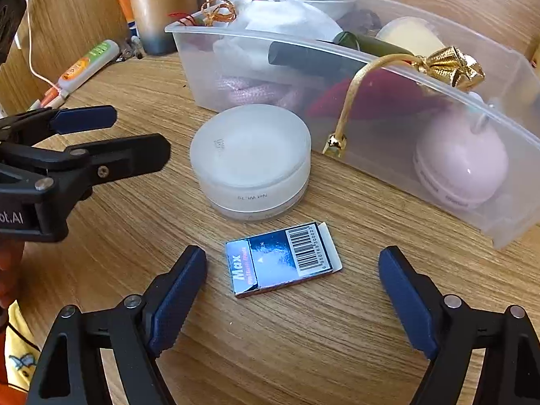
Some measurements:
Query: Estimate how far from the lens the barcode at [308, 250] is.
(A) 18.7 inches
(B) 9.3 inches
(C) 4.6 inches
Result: C
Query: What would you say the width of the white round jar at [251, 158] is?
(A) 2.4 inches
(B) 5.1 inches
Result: A
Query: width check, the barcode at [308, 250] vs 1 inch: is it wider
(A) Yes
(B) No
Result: B
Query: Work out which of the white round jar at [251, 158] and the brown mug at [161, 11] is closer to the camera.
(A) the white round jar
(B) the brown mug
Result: A
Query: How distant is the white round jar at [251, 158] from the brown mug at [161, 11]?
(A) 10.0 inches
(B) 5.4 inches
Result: A
